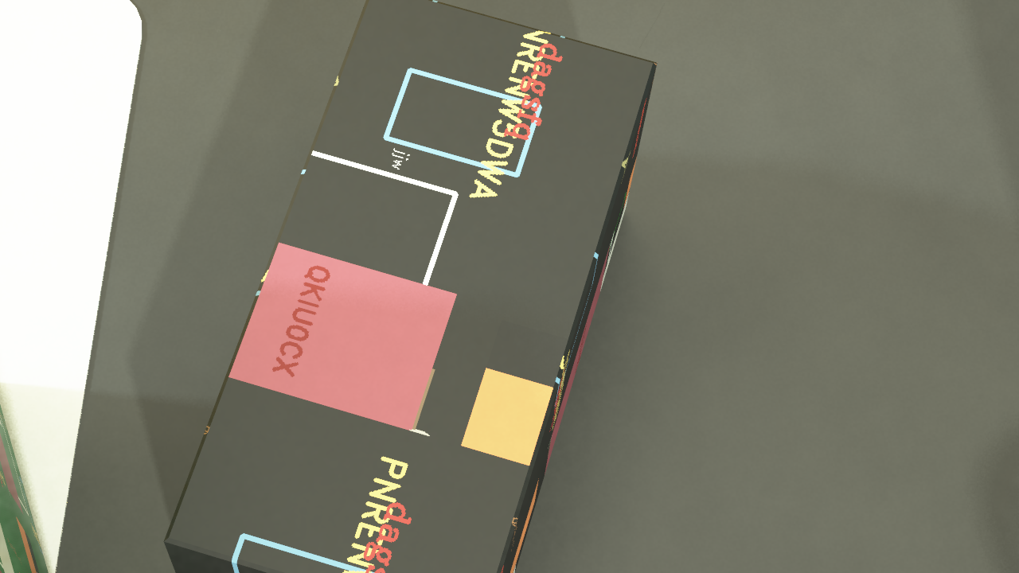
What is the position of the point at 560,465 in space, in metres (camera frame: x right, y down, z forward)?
(0.012, 0.041, 0.489)

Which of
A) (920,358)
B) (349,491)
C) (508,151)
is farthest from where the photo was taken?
(920,358)

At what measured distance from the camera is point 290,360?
41.8 cm

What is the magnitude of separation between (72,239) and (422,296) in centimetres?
11.9

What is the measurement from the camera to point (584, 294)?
0.426 m

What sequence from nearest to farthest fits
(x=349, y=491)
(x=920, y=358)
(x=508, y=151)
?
1. (x=349, y=491)
2. (x=508, y=151)
3. (x=920, y=358)

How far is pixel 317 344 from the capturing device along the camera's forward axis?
41.9 centimetres

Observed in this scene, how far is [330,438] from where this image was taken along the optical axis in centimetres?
41.2

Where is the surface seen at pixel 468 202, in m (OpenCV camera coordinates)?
(-0.008, -0.017, 0.433)

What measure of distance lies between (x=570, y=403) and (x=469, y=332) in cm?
7.9

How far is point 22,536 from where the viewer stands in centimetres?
43.6

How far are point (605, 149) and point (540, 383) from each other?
5.3 centimetres

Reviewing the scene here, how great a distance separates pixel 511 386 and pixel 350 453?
34 millimetres

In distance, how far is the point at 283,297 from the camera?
0.423m

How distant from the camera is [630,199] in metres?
0.516

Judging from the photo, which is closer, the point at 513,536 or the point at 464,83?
the point at 513,536

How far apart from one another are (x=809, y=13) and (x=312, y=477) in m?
0.202

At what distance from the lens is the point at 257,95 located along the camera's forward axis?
523mm

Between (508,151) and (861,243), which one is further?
(861,243)

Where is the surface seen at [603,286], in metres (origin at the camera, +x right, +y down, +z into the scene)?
(0.022, 0.000, 0.507)

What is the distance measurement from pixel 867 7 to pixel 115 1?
0.619 feet

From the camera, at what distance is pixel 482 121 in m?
0.440
